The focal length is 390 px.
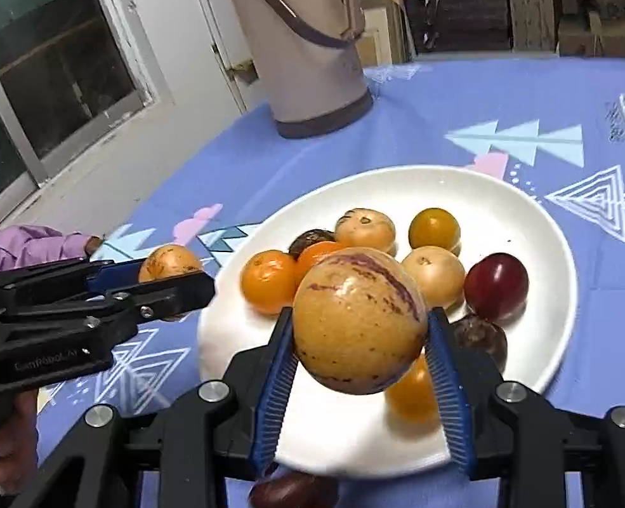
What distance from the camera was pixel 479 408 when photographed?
7.4cm

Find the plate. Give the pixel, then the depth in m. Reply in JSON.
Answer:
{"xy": [532, 211], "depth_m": 0.241}

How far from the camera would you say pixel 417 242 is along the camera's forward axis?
0.876 feet

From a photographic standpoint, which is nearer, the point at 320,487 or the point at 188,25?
the point at 320,487

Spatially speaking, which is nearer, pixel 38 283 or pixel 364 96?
pixel 38 283

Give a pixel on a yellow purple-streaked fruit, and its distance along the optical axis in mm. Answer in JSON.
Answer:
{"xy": [358, 322], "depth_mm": 100}

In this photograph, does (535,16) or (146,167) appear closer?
(535,16)

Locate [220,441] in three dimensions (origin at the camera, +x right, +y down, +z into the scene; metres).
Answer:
(-0.020, 0.038, 0.072)

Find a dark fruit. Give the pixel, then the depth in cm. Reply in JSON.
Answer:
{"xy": [291, 493], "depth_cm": 16.4}

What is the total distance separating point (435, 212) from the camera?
262mm

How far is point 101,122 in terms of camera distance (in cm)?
127.9

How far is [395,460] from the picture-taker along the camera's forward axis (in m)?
0.17

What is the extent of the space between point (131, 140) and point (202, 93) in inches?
14.51

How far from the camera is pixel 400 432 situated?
19.5 centimetres

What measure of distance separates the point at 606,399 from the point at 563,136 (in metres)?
0.30

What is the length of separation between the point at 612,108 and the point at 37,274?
1.912 ft

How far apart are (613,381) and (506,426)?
6.63 inches

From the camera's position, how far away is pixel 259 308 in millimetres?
282

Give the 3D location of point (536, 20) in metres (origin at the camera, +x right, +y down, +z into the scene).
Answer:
(0.754, -0.801, 0.999)

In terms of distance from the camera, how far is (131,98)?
135.5cm
